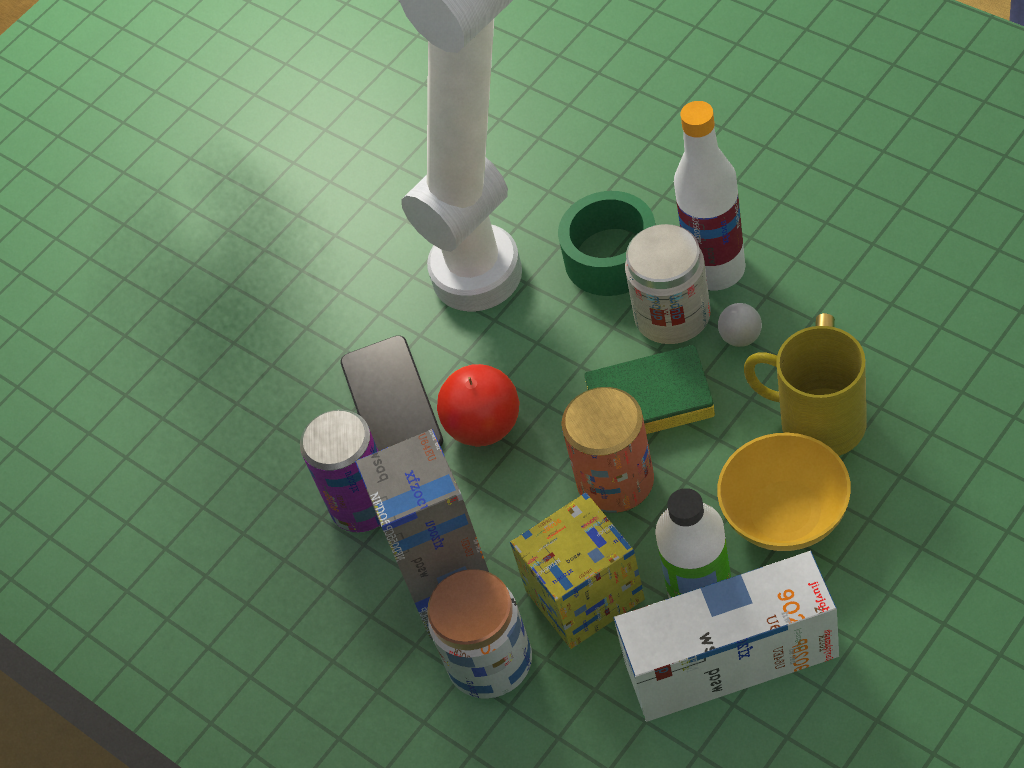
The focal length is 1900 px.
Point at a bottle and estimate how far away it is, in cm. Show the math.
Location: (709, 198)
Opposite edges: (676, 198), (737, 192)
Size in the image = √((737 − 676)² + (198 − 192)²) = 61 px
Real size ≈ 5.8 cm
Depth = focal length × real size ÷ size in the image = 1900 × 5.8 ÷ 61 = 180.7 cm
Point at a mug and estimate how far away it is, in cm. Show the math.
Location: (818, 373)
Opposite edges: (790, 336), (848, 451)
Size in the image = √((848 − 790)² + (451 − 336)²) = 129 px
Real size ≈ 12.4 cm
Depth = focal length × real size ÷ size in the image = 1900 × 12.4 ÷ 129 = 182.6 cm
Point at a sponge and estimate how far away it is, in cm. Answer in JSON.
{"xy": [661, 387], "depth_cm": 183.3}
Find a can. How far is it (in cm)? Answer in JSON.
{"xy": [338, 468], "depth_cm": 172.7}
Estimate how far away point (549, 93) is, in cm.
211.1
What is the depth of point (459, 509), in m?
1.601
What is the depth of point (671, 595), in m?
1.709
